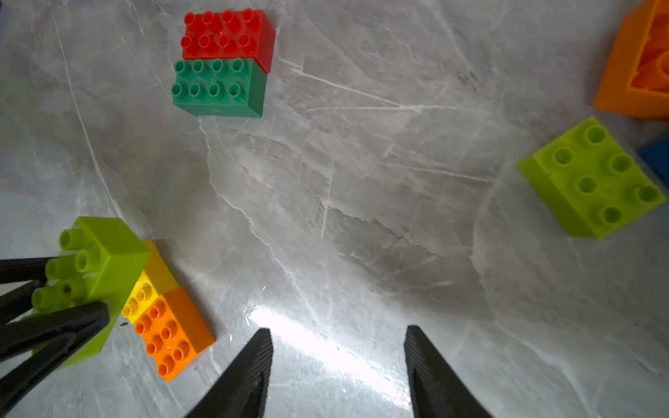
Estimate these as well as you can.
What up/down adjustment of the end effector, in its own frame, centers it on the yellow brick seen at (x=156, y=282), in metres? The TCP, moving up or down in the gripper frame to center on the yellow brick seen at (x=156, y=282), needs to go 0.037 m down.
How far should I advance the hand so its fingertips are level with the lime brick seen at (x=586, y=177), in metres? Approximately 0.045 m.
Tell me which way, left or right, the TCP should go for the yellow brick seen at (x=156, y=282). Pretty sure it's left.
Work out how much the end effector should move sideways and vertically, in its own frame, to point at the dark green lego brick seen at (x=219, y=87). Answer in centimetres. It's 8.0 cm left and 8.5 cm up.
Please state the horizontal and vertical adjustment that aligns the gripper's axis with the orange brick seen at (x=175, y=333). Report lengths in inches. It's 4.4 in left and 2.3 in down in the gripper's frame.
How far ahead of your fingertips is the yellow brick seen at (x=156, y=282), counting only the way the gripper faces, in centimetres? Roughly 7.0 cm.
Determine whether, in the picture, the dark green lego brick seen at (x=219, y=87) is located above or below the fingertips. In the picture, the dark green lego brick seen at (x=219, y=87) is above the fingertips.
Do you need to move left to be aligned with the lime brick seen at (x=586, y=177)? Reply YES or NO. NO
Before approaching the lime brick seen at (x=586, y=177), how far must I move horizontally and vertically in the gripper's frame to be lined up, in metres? Aligning the claw with the lime brick seen at (x=586, y=177) in the gripper frame takes 0.121 m right and 0.050 m up.
